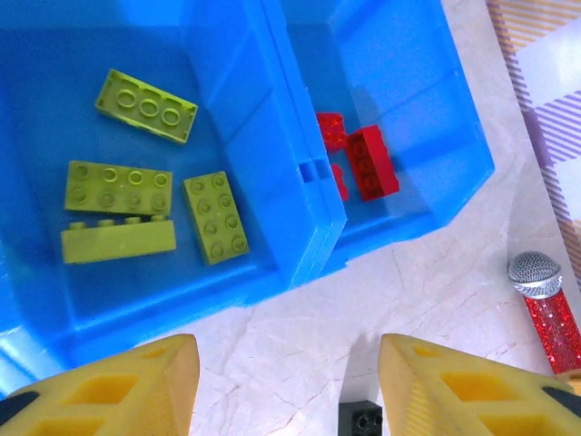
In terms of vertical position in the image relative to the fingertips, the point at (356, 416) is further down.
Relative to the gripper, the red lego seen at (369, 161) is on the right.
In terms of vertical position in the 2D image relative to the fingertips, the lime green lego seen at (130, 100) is further up.
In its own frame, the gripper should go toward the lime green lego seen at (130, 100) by 111 millimeters left and 38 millimeters up.
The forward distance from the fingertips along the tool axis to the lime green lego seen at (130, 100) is 198 millimeters.
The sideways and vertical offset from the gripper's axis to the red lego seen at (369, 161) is 76 millimeters right and 21 millimeters down.
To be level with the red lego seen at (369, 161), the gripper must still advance 243 millimeters.
